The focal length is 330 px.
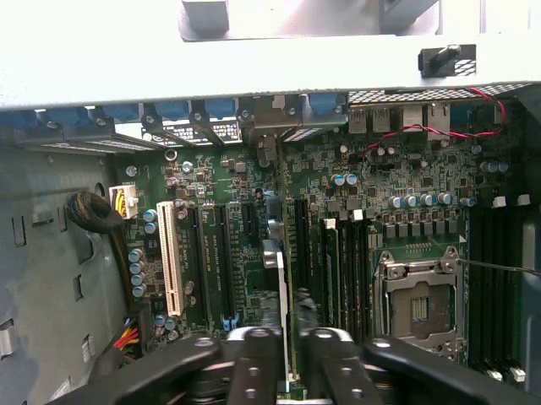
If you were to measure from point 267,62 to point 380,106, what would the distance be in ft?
0.495

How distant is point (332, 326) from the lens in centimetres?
26.4

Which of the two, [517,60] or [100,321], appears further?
[100,321]

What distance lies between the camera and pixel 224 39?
26.0 cm

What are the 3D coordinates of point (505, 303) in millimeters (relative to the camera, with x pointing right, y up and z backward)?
(200, -83, -279)

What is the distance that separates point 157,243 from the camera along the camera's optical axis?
255mm

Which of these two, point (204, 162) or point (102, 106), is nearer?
point (102, 106)

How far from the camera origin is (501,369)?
0.277 m

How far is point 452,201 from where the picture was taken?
0.879 feet

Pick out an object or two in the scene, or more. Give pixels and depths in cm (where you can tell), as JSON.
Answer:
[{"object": "processor socket", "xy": [418, 305], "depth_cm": 27.5}, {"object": "gpu", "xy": [280, 283]}, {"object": "motherboard", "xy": [397, 169], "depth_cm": 26.1}]

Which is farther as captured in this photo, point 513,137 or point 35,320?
point 513,137

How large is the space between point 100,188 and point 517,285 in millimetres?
345

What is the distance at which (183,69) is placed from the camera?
0.334 ft

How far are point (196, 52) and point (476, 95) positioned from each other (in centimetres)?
20.7

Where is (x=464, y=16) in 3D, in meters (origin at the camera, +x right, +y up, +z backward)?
(0.162, 0.158, -0.273)

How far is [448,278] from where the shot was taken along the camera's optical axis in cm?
27.0

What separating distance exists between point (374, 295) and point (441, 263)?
0.198 ft

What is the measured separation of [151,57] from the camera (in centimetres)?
10.0
